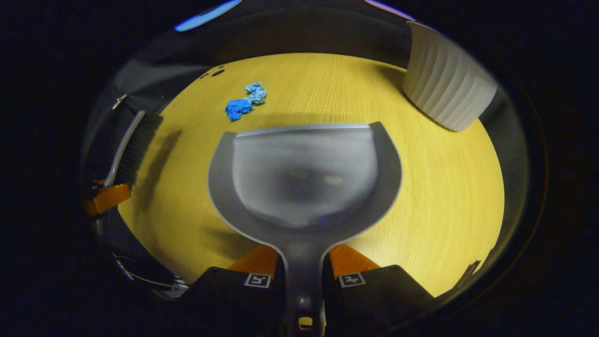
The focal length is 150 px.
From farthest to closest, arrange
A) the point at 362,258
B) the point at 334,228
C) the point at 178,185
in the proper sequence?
the point at 178,185, the point at 334,228, the point at 362,258

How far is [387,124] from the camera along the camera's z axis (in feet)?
0.63

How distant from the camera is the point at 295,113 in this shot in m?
0.21

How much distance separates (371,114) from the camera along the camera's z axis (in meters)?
0.20

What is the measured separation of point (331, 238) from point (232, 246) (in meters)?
0.11

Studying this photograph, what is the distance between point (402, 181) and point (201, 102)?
419mm

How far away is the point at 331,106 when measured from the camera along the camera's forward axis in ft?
0.70

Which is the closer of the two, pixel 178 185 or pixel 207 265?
pixel 207 265

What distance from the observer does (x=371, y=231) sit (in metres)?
0.13

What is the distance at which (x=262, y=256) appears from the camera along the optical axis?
95 millimetres

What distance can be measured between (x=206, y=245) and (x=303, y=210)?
0.457 feet

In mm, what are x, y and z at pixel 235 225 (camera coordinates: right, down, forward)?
(-55, 51, 110)

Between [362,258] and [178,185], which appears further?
[178,185]

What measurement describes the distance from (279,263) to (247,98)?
0.857 ft

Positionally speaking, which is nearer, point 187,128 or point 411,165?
point 411,165

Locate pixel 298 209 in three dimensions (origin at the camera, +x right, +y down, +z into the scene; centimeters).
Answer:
(-0.2, 4.3, 14.6)

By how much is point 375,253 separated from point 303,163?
0.14 m

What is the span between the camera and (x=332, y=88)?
0.770 ft

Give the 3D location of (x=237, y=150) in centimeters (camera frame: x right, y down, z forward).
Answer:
(-8.1, -3.1, 17.9)

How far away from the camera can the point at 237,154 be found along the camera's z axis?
0.584 feet

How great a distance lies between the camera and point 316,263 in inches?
3.75

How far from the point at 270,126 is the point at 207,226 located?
17.9 cm

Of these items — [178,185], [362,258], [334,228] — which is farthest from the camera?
[178,185]
